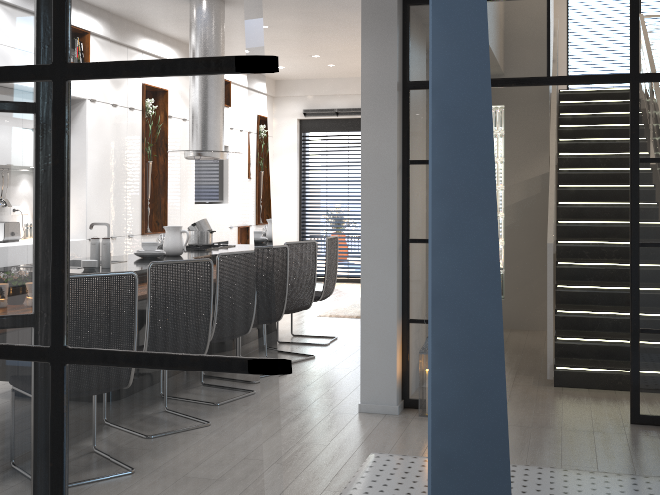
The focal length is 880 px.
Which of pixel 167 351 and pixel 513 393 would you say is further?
pixel 513 393

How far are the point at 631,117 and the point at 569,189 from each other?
133 inches

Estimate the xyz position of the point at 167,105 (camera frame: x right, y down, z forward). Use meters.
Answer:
(-0.28, -0.25, 1.53)

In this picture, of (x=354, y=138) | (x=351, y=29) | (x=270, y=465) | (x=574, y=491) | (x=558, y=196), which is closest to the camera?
(x=270, y=465)

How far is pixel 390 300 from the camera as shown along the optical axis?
571cm

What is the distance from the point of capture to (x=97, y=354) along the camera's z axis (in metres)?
1.58

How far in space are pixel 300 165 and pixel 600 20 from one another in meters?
9.46

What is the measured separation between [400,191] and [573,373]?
2.00 metres

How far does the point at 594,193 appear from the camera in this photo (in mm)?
8700

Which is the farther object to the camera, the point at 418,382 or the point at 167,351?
the point at 418,382

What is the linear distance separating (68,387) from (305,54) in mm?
10696

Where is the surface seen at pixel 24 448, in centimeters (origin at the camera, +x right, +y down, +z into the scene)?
(-56, 37, 163)

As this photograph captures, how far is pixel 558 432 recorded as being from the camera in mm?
5342

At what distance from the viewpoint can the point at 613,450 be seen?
4981 millimetres

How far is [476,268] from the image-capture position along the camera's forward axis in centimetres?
152

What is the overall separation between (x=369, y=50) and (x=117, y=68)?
4.27 m

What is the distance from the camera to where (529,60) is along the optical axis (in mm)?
5587

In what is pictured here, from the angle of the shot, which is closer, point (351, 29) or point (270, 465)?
point (270, 465)

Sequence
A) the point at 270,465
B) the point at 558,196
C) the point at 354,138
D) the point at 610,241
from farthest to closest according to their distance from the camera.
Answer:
the point at 354,138, the point at 558,196, the point at 610,241, the point at 270,465

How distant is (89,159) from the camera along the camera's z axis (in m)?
1.57

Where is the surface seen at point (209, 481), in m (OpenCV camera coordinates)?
(-0.21, 0.40, 1.54)

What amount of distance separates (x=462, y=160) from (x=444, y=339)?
1.01ft

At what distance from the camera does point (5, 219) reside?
162 centimetres
